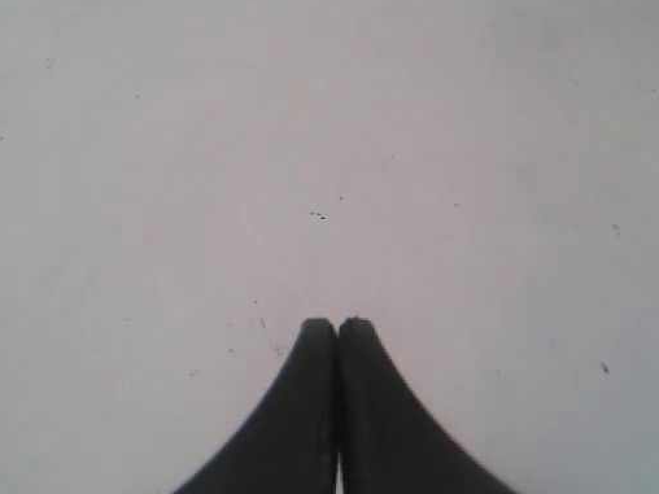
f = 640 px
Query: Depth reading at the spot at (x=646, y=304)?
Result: 27.4 cm
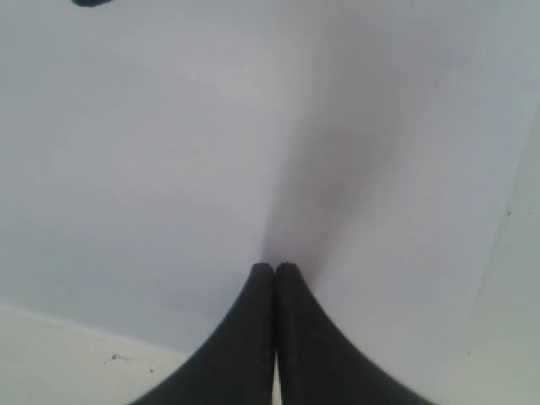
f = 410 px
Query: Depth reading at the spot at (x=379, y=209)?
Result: 13.0 cm
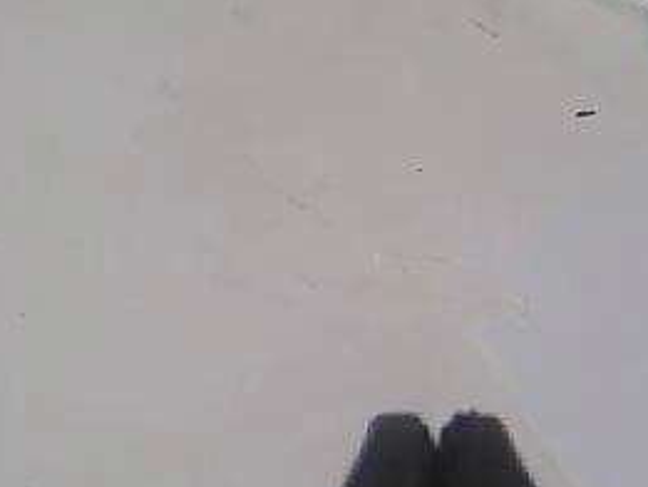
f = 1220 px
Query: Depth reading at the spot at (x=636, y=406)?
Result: 33.9 cm
